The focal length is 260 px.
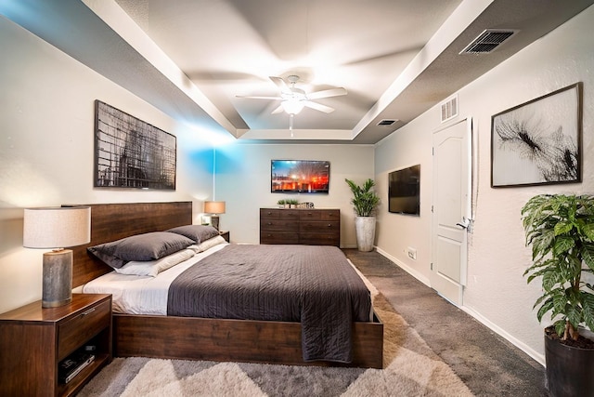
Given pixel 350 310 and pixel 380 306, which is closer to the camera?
pixel 350 310

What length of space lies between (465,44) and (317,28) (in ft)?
4.00

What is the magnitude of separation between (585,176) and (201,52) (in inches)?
130

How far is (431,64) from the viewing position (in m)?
2.47

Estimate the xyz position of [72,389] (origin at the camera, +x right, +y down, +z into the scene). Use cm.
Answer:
(-141, 120, 165)

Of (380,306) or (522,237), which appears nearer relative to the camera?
(522,237)

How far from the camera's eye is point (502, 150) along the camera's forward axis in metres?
2.45

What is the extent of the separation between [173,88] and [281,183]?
3544 millimetres

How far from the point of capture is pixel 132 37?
216 cm

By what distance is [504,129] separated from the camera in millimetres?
2422

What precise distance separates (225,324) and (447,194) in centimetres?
293

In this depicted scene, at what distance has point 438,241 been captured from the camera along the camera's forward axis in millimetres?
3518

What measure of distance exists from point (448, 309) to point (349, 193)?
3601mm

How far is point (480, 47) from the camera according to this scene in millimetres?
2201

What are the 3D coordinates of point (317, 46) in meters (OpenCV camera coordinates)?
(0.20, -1.46, 2.53)

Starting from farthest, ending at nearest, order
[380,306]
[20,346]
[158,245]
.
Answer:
[380,306] → [158,245] → [20,346]

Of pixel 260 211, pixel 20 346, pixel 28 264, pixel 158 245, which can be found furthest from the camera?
pixel 260 211

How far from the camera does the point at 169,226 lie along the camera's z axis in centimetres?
379

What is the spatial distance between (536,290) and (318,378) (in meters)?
1.86

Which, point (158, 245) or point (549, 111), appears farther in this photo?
point (158, 245)

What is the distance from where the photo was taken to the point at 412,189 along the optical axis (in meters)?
4.32

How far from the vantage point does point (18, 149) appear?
1864 mm

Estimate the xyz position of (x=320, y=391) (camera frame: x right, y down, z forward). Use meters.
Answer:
(0.16, 1.27, 1.73)
